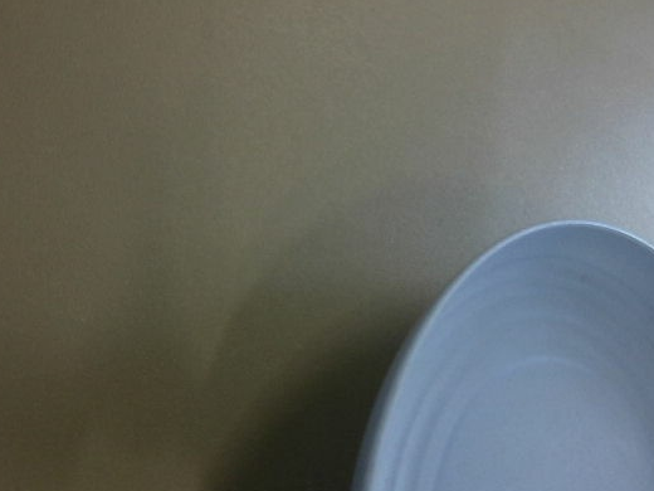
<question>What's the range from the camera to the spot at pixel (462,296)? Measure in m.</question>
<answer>0.189</answer>
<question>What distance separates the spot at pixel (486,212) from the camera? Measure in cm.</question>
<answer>24.4</answer>
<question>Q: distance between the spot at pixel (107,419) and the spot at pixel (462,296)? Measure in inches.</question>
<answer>4.4</answer>
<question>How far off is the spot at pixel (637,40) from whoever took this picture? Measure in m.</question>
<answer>0.324</answer>
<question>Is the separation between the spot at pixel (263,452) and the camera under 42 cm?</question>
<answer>yes</answer>
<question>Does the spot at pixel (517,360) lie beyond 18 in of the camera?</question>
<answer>no</answer>
